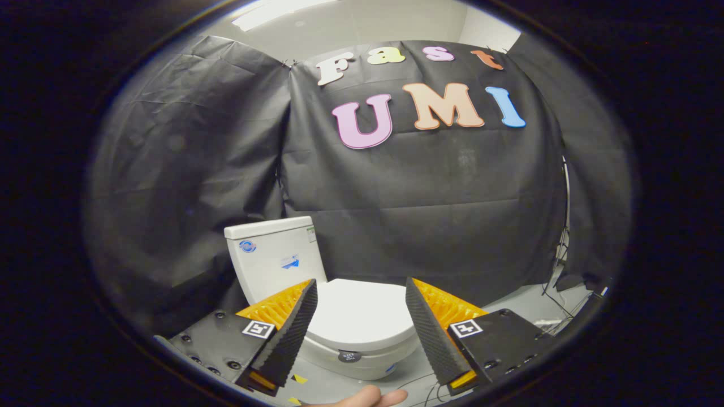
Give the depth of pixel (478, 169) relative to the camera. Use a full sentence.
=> As far as I can tell, pixel (478, 169) is 23.3 inches from the camera.
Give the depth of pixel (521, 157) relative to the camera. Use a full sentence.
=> As far as I can tell, pixel (521, 157) is 21.1 inches from the camera.
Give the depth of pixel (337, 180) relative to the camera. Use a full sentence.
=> As far as I can tell, pixel (337, 180) is 29.8 inches from the camera.
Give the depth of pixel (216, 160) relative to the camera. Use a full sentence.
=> As far as I can tell, pixel (216, 160) is 21.9 inches from the camera.
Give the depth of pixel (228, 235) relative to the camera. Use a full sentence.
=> As far as I can tell, pixel (228, 235) is 17.1 inches from the camera.
